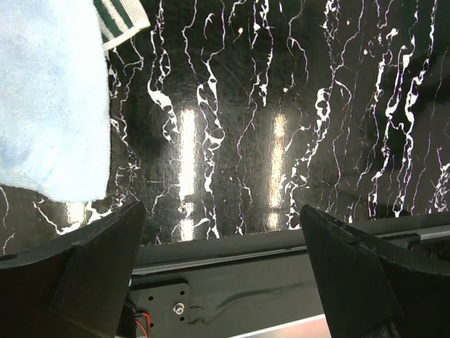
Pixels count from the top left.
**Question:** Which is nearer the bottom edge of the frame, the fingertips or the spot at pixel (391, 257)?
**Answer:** the spot at pixel (391, 257)

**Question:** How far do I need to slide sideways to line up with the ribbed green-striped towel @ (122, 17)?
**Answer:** left by 101 mm

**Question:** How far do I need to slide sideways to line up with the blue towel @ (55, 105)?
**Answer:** left by 153 mm

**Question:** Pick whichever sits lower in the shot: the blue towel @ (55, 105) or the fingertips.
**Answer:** the fingertips

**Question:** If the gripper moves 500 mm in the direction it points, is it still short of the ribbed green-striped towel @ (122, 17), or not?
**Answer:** no

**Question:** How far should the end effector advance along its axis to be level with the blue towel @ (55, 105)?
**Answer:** roughly 120 mm

